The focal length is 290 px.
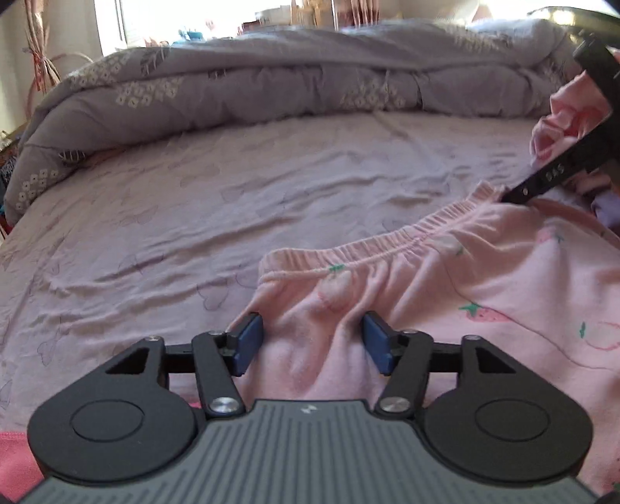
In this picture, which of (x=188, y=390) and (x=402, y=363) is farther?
(x=188, y=390)

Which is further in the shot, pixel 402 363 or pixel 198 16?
pixel 198 16

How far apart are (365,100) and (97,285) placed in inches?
20.77

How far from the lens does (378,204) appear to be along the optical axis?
249 millimetres

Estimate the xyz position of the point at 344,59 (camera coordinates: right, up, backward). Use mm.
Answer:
(62, 367, -474)

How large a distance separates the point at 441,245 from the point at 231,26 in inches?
103.18

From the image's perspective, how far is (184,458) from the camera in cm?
4.1

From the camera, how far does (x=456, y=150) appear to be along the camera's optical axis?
35.4 centimetres

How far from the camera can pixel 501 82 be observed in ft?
1.604

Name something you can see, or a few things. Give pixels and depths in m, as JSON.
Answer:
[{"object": "pale bedsheet", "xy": [154, 216], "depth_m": 0.264}]

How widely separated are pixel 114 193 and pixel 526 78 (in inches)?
35.65

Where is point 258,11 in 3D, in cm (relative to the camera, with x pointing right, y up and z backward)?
(-41.5, 182.9, -163.4)

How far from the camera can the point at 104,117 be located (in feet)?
1.367

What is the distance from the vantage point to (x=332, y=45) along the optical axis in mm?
475

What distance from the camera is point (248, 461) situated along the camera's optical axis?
0.041 m

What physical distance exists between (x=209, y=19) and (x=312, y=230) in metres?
2.700

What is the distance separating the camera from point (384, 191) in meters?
0.267
